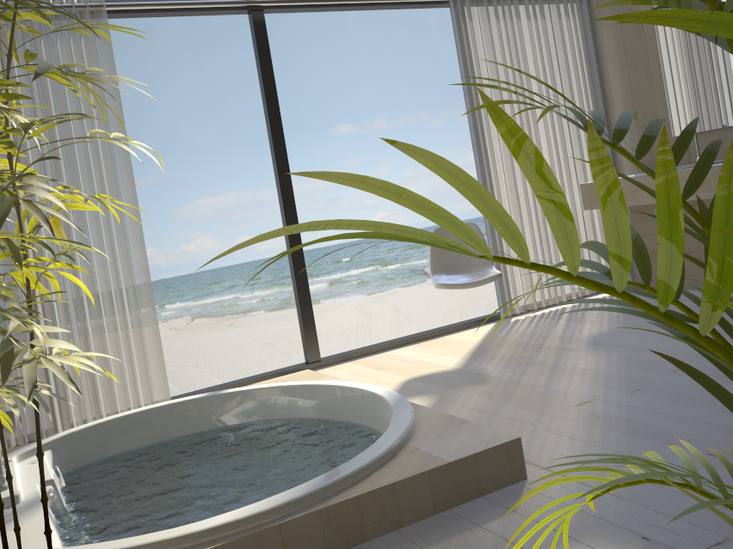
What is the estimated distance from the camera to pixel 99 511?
2570mm

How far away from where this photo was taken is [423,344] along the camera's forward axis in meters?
4.55

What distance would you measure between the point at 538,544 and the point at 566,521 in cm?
4

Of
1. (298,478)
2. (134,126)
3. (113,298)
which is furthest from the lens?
(134,126)

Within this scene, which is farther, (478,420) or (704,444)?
(478,420)

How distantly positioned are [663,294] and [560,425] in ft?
7.49

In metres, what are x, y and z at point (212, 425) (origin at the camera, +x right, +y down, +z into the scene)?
(-0.67, 0.65, 3.37)

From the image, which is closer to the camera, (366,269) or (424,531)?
(424,531)

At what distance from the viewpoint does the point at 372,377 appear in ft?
12.8

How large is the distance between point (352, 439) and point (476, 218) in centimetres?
1286

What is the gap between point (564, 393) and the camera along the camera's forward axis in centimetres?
307

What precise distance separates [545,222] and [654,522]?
3.19 metres

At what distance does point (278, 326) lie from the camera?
14.8 metres

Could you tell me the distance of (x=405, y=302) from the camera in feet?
50.3

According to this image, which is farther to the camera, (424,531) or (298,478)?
(298,478)

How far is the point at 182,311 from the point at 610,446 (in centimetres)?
1252

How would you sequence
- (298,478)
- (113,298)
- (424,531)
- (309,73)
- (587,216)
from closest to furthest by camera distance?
(424,531), (298,478), (113,298), (587,216), (309,73)

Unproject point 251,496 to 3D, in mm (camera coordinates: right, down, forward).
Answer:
(-363, 697, 2476)

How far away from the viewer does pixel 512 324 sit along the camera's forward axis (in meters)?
4.70

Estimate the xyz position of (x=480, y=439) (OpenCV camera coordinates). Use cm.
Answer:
(34, 49, 232)

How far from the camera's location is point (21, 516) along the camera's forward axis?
91.2 inches

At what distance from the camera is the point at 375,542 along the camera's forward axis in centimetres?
204

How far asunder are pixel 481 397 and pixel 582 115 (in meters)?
2.46
